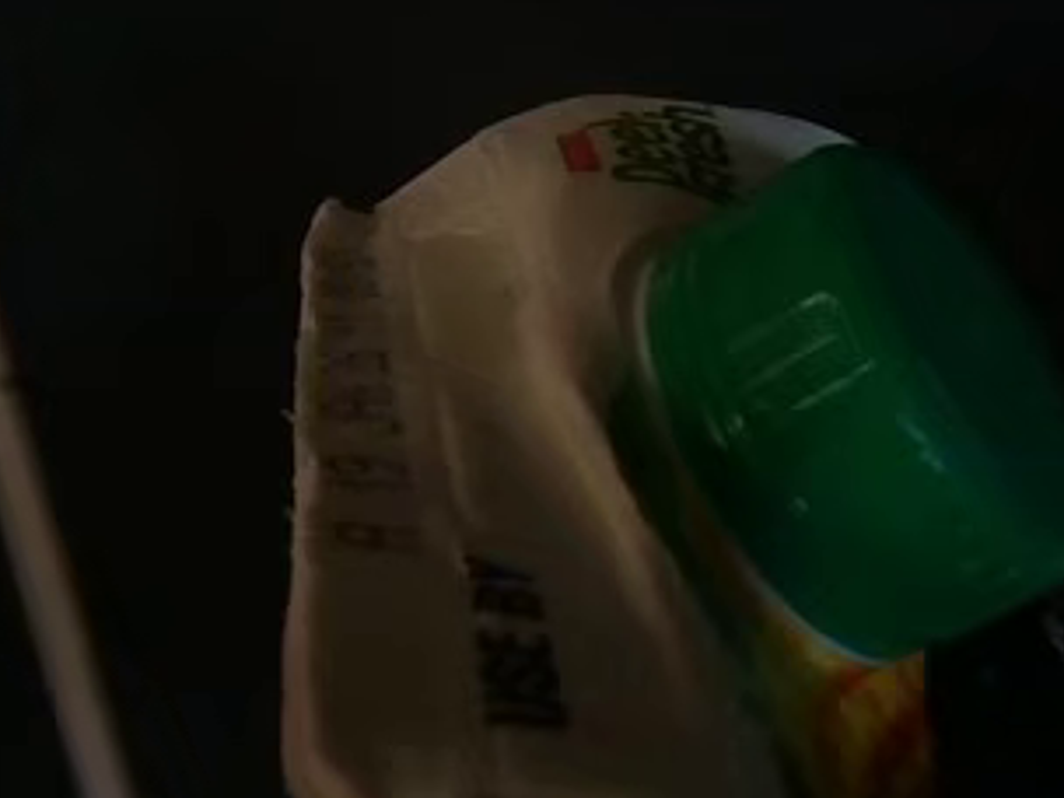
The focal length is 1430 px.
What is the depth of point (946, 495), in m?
0.07
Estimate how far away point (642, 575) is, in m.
0.07
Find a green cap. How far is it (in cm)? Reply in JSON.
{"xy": [862, 407], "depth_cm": 6.6}
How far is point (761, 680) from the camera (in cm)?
7.0
